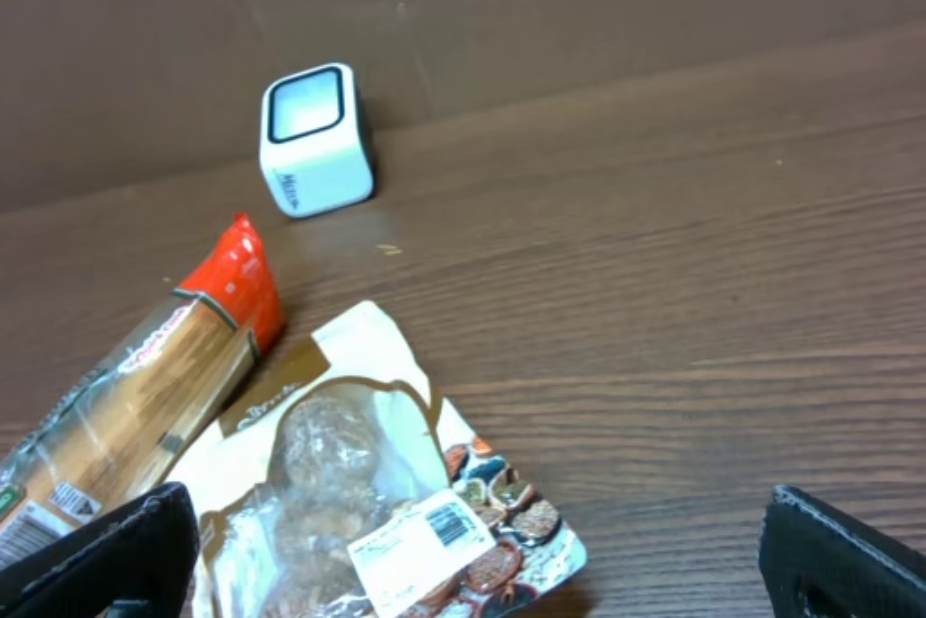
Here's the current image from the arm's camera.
A vertical partition drawn in the image halfway between the printed barcode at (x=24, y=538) and the packet at (x=375, y=523) splits the picture in two. Which part holds the packet at (x=375, y=523): left or right? Format: JSON
Answer: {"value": "right"}
To extend this photo's scene beyond the gripper, continuing away from the printed barcode, should I add canvas on the right or left edge? Format: JSON
Answer: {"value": "right"}
